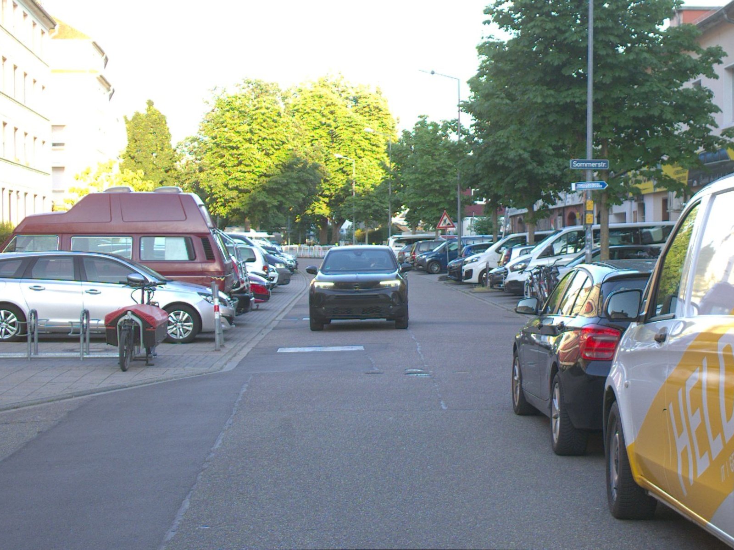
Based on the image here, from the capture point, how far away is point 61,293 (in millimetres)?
24904

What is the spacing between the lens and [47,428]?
14.4m

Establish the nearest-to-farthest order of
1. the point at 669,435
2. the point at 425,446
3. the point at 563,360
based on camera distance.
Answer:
the point at 669,435, the point at 563,360, the point at 425,446

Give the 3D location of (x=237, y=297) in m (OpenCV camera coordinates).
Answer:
(-2.10, 0.36, 25.52)

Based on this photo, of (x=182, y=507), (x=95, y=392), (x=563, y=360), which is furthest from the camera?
(x=95, y=392)

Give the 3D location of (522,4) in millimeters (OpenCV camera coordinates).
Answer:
(3665, -6336, 36926)

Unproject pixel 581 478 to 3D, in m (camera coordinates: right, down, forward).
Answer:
(1.44, 1.36, 10.54)

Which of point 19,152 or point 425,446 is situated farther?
point 19,152

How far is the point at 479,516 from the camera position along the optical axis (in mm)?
9109

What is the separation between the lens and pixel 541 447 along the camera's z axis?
12296mm

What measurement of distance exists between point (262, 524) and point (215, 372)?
10.8 metres

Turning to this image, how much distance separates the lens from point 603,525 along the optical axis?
879 cm

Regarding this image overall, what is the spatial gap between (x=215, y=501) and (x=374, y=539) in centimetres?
148

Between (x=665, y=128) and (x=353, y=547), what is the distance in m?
29.6

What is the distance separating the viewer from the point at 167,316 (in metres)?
20.3

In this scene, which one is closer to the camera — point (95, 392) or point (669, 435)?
point (669, 435)

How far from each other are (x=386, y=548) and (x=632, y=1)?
27535 mm

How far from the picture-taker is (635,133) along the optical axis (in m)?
36.8

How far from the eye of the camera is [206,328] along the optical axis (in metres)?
25.0

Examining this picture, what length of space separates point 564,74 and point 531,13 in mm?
1957

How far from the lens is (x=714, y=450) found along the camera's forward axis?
656cm

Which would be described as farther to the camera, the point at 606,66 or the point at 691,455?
the point at 606,66

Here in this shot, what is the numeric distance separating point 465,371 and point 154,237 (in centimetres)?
989
